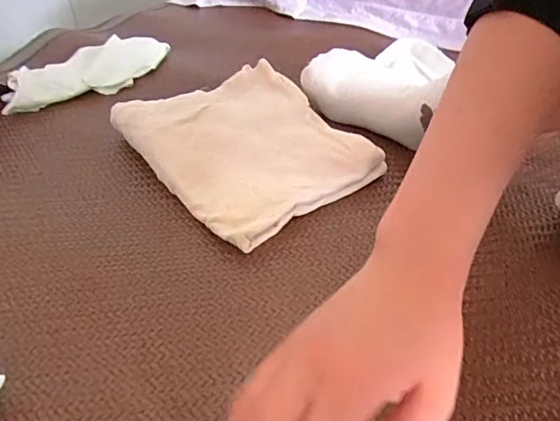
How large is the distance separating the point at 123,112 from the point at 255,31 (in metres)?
0.357

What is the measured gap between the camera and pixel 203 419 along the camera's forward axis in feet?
0.945

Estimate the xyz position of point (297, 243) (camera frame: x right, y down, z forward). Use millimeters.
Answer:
(14, 27, 404)

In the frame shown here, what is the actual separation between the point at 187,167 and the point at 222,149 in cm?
4.1

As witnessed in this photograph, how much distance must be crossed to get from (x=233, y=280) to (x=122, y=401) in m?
0.113

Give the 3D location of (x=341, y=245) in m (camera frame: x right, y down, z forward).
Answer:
(0.049, 0.028, 0.402)

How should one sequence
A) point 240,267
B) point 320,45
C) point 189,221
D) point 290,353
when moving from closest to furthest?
point 290,353 < point 240,267 < point 189,221 < point 320,45

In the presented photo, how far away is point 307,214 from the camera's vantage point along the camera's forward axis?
1.409 ft

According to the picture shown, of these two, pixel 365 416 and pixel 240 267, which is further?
pixel 240 267

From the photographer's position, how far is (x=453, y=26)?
2.333 ft

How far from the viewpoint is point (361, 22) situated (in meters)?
0.759

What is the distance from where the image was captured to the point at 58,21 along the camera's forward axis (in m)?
1.905

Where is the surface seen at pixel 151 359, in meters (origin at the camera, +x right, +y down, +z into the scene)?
(-0.081, 0.094, 0.318)

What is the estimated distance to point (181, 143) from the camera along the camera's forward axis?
46.3 centimetres

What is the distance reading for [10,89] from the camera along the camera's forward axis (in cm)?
60.5

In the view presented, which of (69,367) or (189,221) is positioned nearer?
(69,367)

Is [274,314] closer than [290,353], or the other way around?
[290,353]

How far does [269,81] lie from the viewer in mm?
550

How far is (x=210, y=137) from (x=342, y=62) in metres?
0.210

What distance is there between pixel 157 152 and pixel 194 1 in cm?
55.7

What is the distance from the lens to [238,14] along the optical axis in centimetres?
85.9

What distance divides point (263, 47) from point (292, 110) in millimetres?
257

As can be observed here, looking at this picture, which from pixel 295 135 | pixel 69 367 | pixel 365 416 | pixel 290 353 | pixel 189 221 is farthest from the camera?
pixel 295 135
